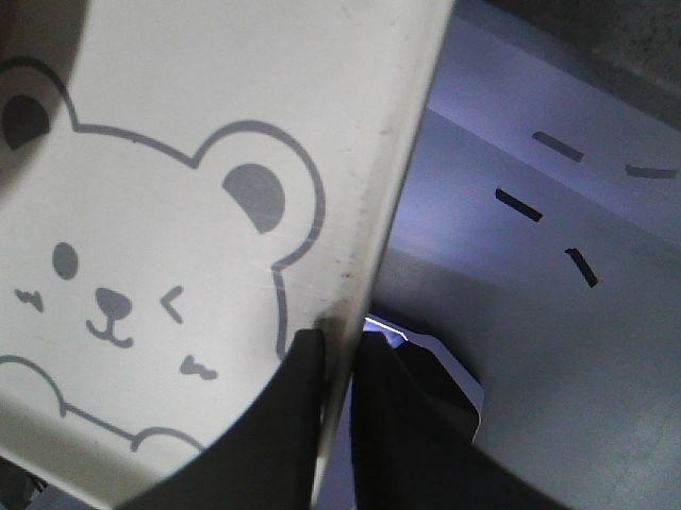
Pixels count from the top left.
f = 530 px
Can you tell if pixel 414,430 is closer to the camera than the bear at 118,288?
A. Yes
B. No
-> A
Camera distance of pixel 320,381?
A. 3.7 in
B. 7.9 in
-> A
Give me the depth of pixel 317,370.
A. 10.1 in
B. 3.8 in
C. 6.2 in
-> B
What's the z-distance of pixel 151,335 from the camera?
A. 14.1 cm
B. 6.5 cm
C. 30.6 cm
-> A
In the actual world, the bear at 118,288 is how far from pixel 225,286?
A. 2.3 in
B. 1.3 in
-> B
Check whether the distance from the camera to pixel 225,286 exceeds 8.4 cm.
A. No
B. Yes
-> B
